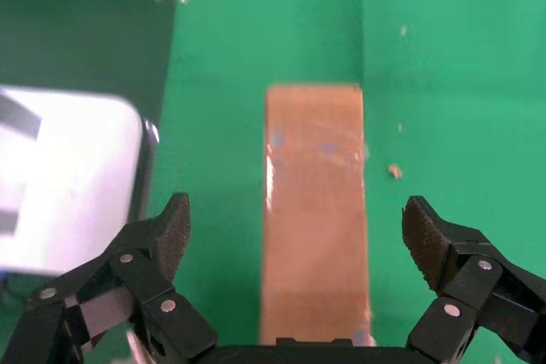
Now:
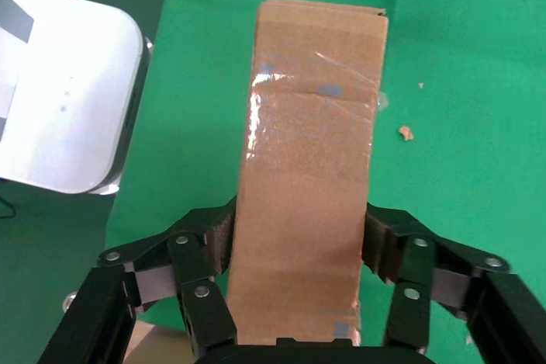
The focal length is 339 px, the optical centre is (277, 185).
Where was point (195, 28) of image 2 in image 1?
[194, 108]
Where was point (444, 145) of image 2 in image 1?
[430, 177]
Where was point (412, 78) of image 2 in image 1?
[392, 124]
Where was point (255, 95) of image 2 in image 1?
[270, 158]
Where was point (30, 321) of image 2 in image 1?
out of view
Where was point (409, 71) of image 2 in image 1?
[387, 118]
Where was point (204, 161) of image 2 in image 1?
[216, 223]
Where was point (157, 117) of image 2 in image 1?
[168, 190]
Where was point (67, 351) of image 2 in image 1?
on the gripper
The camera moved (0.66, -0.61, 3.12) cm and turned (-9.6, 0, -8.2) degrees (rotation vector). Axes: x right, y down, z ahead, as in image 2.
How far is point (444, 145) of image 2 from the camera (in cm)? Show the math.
In image 1: (430, 177)
Lens distortion: small
Corrected for the turn = (430, 177) rotated by (9.6, 0, 8.2) degrees = (436, 142)
Parallax in x = 436 - 444 = -8 px, too small to triangulate
Estimated depth ≈ 34.6 cm
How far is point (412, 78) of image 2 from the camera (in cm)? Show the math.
In image 1: (392, 124)
Lens distortion: small
Corrected for the turn = (392, 124) rotated by (9.6, 0, 8.2) degrees = (409, 81)
Parallax in x = 409 - 412 = -3 px, too small to triangulate
Estimated depth ≈ 35.3 cm
